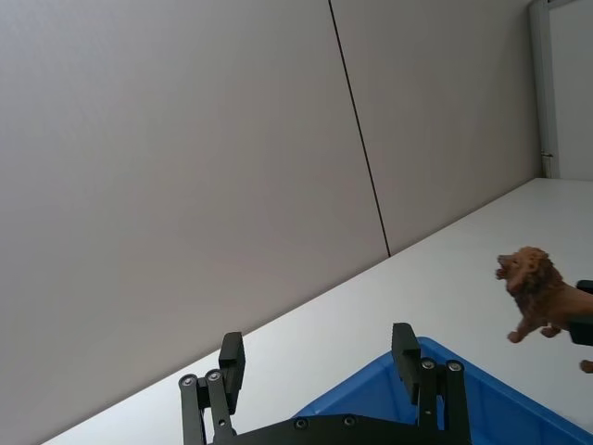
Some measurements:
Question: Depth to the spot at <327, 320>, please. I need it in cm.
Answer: Its depth is about 52.2 centimeters.

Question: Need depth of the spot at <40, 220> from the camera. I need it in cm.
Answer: 41.3 centimeters or so.

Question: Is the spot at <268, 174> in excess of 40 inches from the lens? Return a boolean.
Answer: False

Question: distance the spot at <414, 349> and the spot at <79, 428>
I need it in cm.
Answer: I'd say 47.0 centimeters.

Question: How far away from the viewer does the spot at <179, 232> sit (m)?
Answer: 0.483 meters from the camera.

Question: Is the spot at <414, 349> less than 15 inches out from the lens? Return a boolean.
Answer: True

